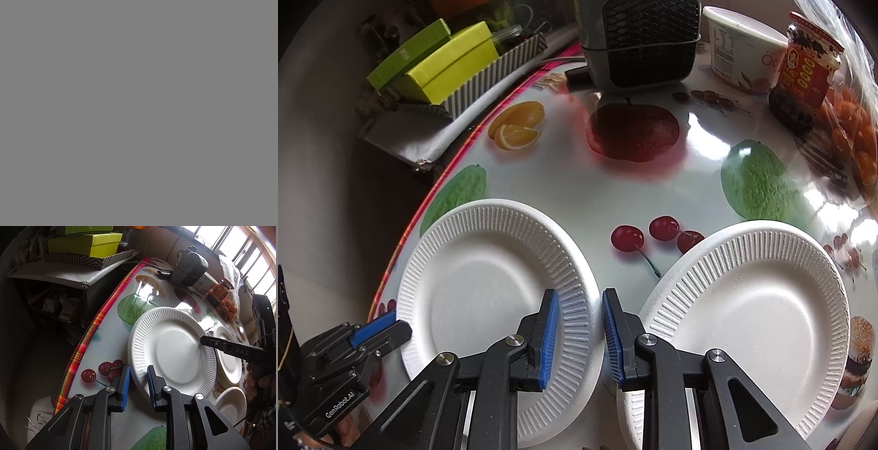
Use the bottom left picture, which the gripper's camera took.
- What distance is the spot at x=115, y=310 from the camera at? No need to be exact. Don't use digits.
- seventeen centimetres
- Quick one: depth of the spot at x=218, y=383? No need to be exact. Don't use digits.
- sixteen centimetres
- At what distance from the camera does the big paper plate at x=172, y=350 appear? No need to be exact. Don't use digits.
- sixteen centimetres
- Could you work out the distance between the spot at x=72, y=359 and the big paper plate at x=172, y=350? No need to be exact. Don't use digits.
- fifteen centimetres
- Which lies at the greater depth: the spot at x=85, y=370 or the spot at x=214, y=322?
- the spot at x=214, y=322
- Does the spot at x=118, y=388 lie beyond 4.5 centimetres of the camera? Yes or no?
- yes
- Which of the spot at x=72, y=359 and the spot at x=64, y=265 is the camera farther from?
- the spot at x=64, y=265
